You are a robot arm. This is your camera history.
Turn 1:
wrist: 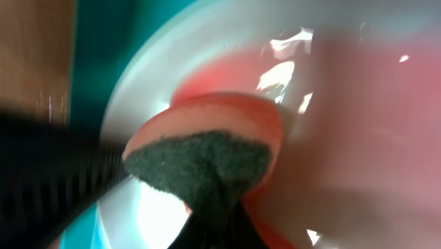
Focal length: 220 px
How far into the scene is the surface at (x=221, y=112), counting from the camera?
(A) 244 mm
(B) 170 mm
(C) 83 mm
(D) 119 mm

C

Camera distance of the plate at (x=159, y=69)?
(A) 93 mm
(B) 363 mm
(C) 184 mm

A

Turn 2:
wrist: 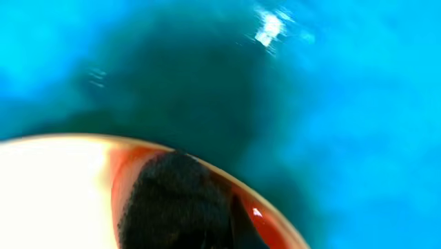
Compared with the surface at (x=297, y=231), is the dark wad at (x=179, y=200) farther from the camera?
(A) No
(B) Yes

A

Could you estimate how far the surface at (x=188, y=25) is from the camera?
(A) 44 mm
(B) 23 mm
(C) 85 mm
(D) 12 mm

C

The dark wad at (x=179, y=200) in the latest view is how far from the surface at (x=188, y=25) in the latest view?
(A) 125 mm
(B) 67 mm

B

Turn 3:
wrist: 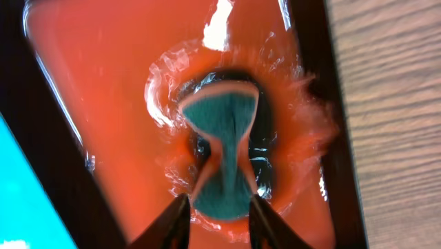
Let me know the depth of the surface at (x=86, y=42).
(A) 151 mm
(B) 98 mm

A

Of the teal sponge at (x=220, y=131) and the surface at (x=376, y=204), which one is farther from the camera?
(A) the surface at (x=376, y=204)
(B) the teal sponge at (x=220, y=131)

A

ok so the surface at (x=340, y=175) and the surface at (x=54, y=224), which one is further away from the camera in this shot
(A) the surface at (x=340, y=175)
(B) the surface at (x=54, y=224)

B

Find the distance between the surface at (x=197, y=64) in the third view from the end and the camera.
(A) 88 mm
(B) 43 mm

A

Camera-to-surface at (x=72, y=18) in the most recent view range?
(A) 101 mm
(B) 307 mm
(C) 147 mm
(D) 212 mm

C

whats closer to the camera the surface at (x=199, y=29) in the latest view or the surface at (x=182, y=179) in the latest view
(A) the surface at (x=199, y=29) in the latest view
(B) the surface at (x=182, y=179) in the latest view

A

